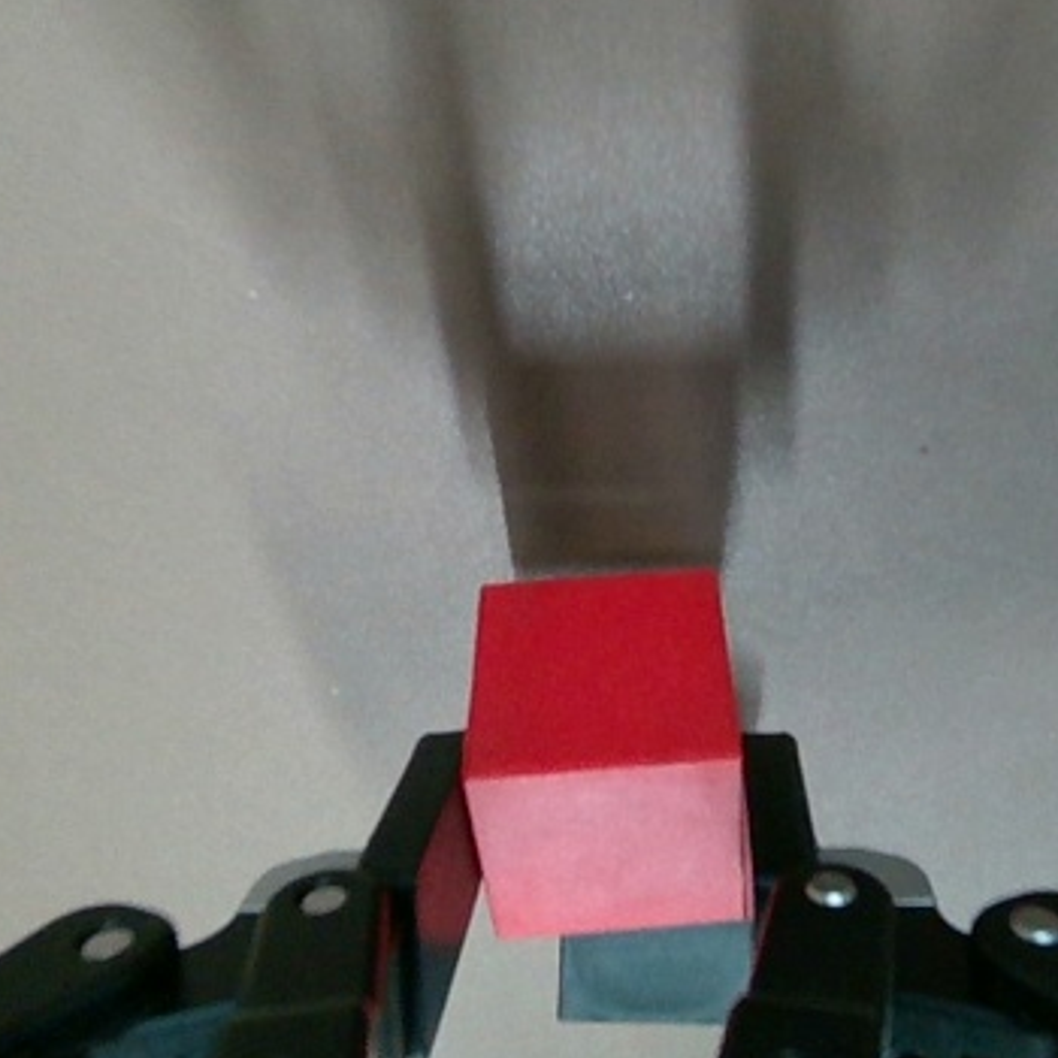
The red cube is roughly 3.4 centimeters across.
Along the camera's viewing axis, the red cube is 14.4 centimeters out.
